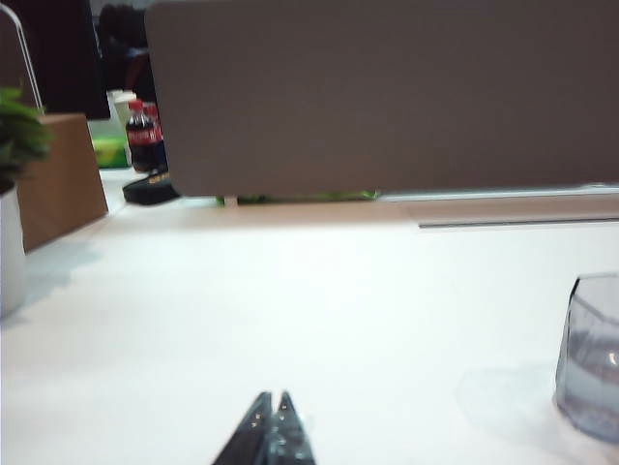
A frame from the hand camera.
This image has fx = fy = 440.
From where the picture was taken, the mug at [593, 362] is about 12.1 inches away.
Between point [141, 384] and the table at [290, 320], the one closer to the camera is point [141, 384].
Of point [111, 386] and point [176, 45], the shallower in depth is point [111, 386].
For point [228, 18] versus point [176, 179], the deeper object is point [176, 179].
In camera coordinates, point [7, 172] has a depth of 20.2 inches.
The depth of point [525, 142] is 30.9 inches.
